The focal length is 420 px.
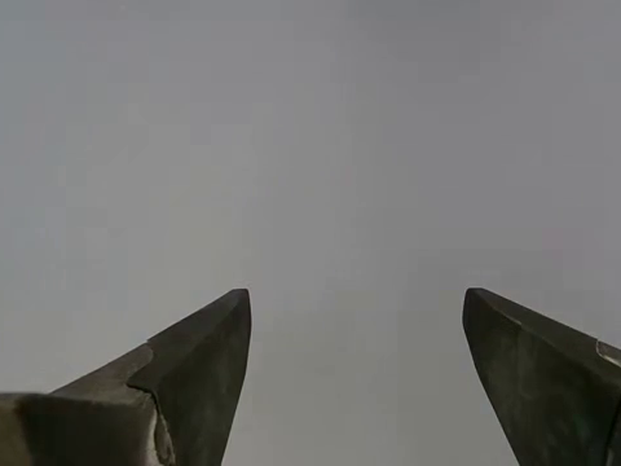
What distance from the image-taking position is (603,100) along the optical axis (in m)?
0.249

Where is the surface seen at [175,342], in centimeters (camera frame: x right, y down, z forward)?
(-2.4, 2.0, 7.5)

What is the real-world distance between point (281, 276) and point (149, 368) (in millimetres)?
170

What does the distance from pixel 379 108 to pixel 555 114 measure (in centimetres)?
10.6

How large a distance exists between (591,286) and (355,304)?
0.441 feet

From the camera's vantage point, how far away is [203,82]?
0.835ft

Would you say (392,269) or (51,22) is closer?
(392,269)

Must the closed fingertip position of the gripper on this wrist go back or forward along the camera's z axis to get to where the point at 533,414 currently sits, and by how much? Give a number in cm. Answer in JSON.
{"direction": "back", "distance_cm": 3.3}

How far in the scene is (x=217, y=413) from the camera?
8.3 cm

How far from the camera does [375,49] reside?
256 mm

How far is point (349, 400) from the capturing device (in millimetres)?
224

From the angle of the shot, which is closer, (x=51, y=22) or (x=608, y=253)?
(x=608, y=253)

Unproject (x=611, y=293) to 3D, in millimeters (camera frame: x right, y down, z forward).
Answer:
(170, 34, 231)

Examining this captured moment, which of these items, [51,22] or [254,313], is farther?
[51,22]

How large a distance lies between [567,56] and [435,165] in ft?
0.360

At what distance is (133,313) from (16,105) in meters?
0.147

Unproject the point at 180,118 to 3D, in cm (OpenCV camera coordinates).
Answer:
(-7.7, -6.8, 25.1)

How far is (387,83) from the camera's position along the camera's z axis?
0.828ft

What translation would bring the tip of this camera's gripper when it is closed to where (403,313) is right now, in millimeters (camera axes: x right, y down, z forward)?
(39, 25, 122)

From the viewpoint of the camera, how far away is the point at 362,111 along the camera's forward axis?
25.0 cm

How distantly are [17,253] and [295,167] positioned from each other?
166 millimetres

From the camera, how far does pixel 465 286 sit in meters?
0.233

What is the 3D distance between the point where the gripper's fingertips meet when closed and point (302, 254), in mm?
130

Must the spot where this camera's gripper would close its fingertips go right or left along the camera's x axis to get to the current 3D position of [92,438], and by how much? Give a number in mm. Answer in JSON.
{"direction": "left", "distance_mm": 36}

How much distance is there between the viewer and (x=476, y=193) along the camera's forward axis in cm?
24.1
